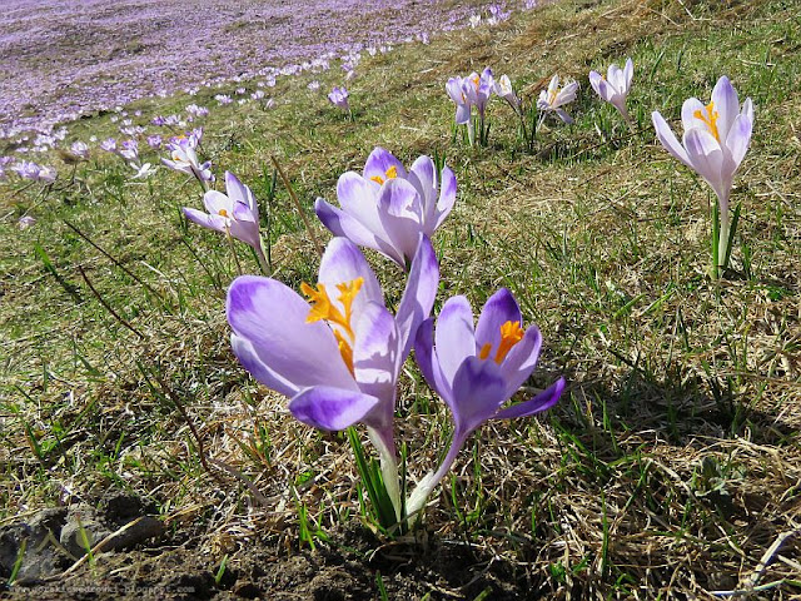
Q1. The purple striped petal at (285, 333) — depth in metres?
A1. 0.24 meters

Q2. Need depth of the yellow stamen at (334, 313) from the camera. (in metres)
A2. 0.24 meters

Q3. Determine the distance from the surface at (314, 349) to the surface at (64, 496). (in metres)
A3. 0.16 meters

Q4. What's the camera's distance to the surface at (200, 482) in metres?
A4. 0.33 meters

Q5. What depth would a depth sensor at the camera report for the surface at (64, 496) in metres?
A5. 0.33 meters

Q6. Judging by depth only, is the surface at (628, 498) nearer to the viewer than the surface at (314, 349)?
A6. no

